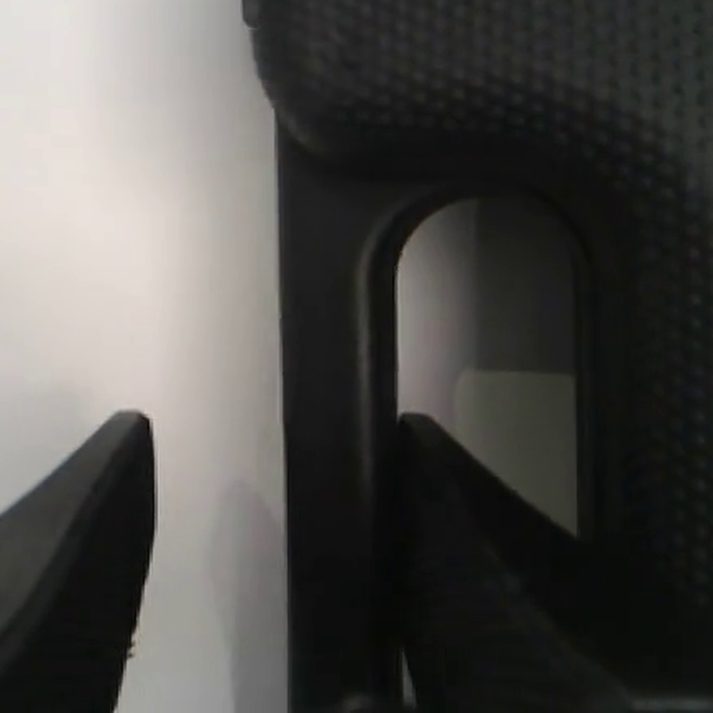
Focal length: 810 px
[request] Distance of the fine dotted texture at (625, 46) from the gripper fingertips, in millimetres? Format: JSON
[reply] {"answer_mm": 77}
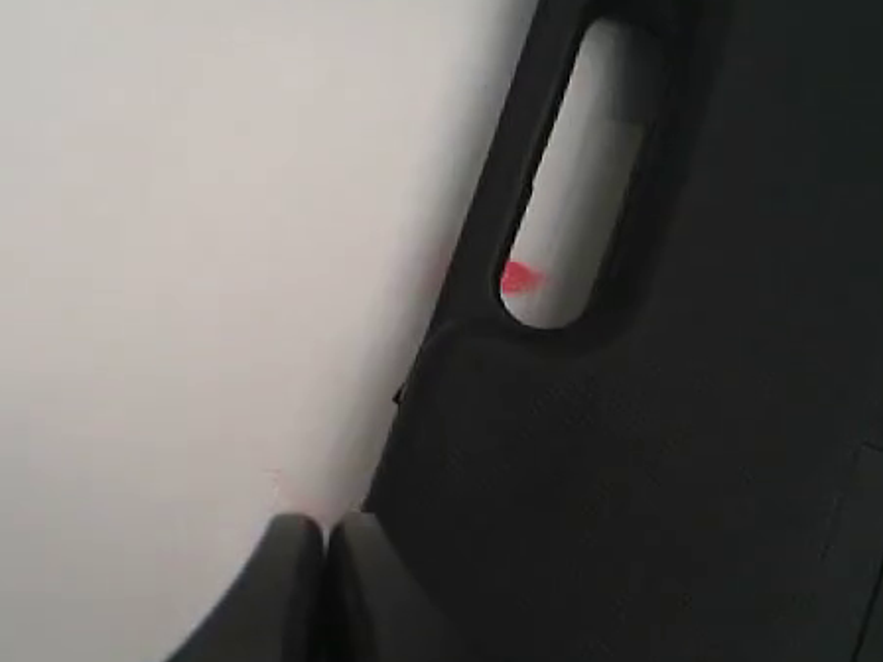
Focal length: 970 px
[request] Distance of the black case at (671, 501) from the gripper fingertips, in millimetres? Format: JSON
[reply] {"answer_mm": 134}
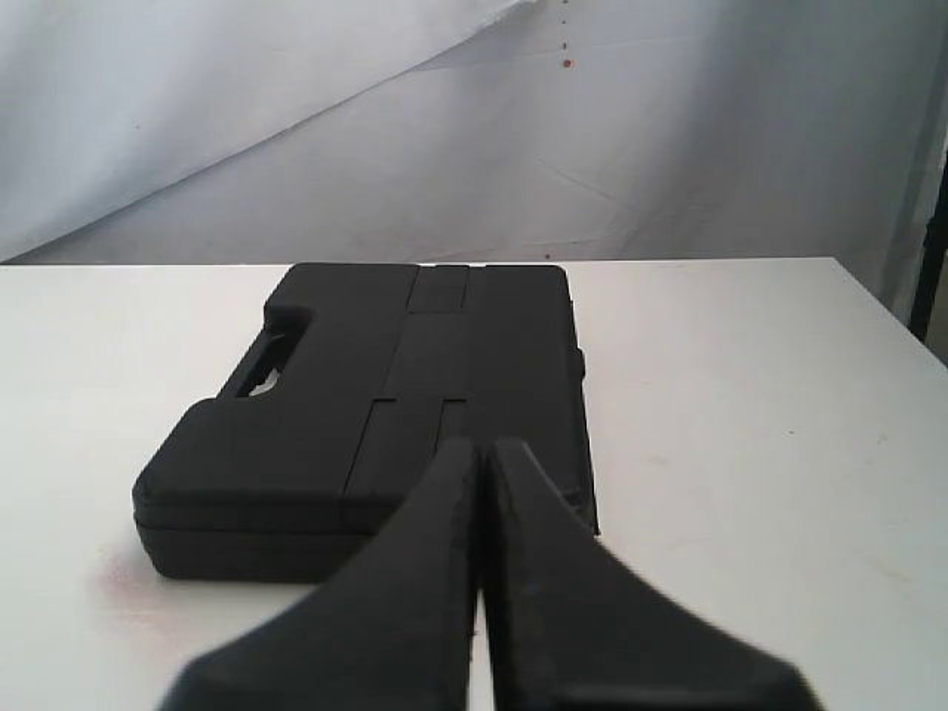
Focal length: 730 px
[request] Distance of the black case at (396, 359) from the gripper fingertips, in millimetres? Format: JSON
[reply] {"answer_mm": 319}
